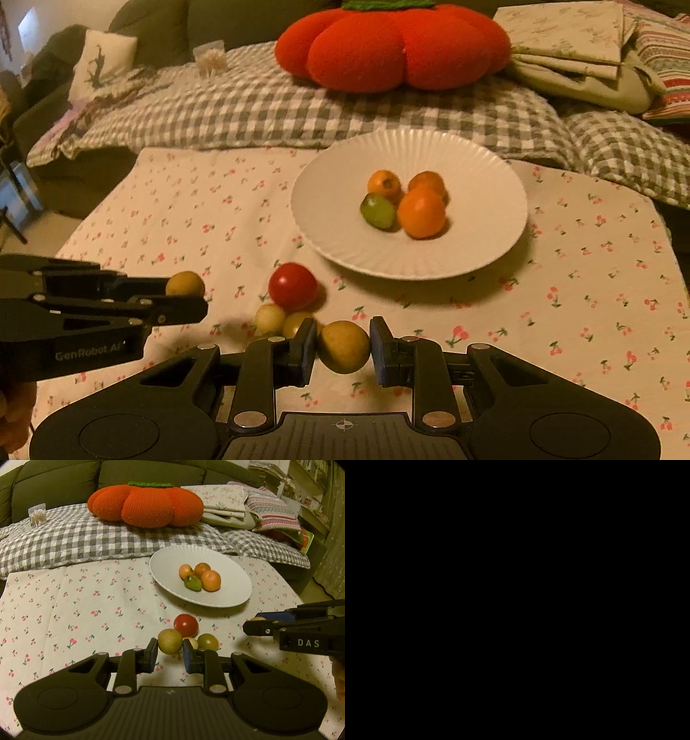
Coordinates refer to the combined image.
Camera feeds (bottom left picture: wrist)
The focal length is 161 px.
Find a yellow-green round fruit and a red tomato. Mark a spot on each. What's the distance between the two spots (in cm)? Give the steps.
Yellow-green round fruit: at (170, 639), depth ≈ 14.3 cm
Red tomato: at (186, 625), depth ≈ 22.8 cm
Offset across the image ≈ 2.2 cm
Depth offset = 22.8 - 14.3 = 8.5 cm
Distance = √(offset across the image² + depth offset²) = √(2.2² + 8.5²) = 8.8 cm
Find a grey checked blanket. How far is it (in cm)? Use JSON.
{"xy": [86, 539], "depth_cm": 32.6}
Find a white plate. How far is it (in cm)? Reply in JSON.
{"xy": [163, 563], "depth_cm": 32.9}
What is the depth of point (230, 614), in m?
0.287
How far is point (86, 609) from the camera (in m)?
0.248
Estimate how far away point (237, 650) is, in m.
0.234
